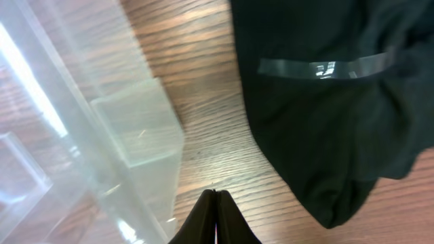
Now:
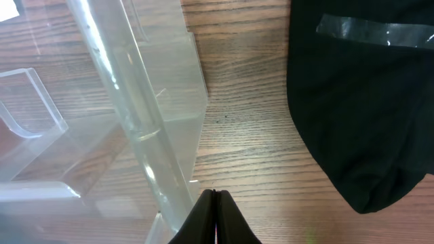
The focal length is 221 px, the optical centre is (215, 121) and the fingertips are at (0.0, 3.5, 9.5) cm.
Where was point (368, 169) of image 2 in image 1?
[325, 186]
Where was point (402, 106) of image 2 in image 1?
[340, 127]
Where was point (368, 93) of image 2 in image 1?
[312, 119]
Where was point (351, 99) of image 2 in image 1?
[300, 125]
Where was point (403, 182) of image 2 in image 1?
[358, 193]
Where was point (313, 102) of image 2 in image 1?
[270, 130]
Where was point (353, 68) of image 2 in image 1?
[295, 99]
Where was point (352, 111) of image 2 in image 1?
[302, 136]
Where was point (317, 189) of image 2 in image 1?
[297, 207]
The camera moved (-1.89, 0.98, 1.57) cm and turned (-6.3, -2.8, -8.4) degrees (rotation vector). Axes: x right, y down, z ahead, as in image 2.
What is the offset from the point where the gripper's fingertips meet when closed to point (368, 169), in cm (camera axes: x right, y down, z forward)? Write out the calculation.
In image 1: (325, 186)
Lens distortion: small
Corrected for the turn = (325, 186) rotated by (6.3, 2.8, 8.4) degrees = (326, 178)
Shift in x = 326 - 368 = -42 px
Pixels from centre = 326 - 215 = 111 px
Depth = (focal length * move right - pixels from centre * move ahead) / shift = (221 * (-1.89) - 111 * 1.57) / (-42) = (-417.69 - 174.27) / (-42) = -591.96 / (-42) = 14.1 cm
Right of the camera = (x - centre x) * depth / focal length = (368 - 215) * 14.1 / 221 = 9.8 cm
Down from the camera = (y - centre y) * depth / focal length = (169 - 121) * 14.1 / 221 = 3.1 cm
Offset = (right, down, depth) - fingertips = (9.8, 3.1, 14.1) - (0.0, 3.5, 9.5) = (9.8, -0.4, 4.6) cm
Would closing now pinch that exact spot? no
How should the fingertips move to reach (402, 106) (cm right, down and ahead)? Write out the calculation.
In image 1: (340, 127)
Lens distortion: small
Corrected for the turn = (340, 127) rotated by (6.3, 2.8, 8.4) degrees = (354, 122)
Shift in x = 354 - 402 = -48 px
Pixels from centre = 354 - 215 = 139 px
Depth = (focal length * move right - pixels from centre * move ahead) / shift = (221 * (-1.89) - 139 * 1.57) / (-48) = (-417.69 - 218.23) / (-48) = -635.92 / (-48) = 13.2 cm
Right of the camera: about 11.4 cm
Down from the camera: about -0.9 cm
Offset = (right, down, depth) - fingertips = (11.4, -0.9, 13.2) - (0.0, 3.5, 9.5) = (11.4, -4.4, 3.7) cm
Would closing now pinch that exact spot? no
